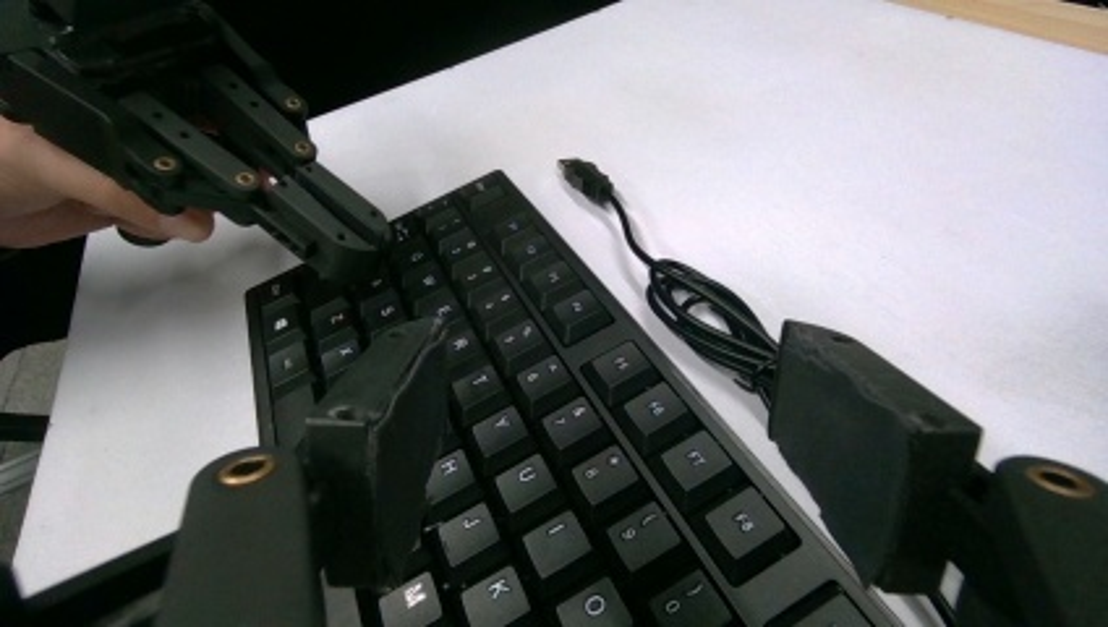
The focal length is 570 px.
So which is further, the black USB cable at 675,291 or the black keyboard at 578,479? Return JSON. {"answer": "black USB cable"}
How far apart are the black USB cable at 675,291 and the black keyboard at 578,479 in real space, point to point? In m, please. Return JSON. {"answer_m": 0.092}
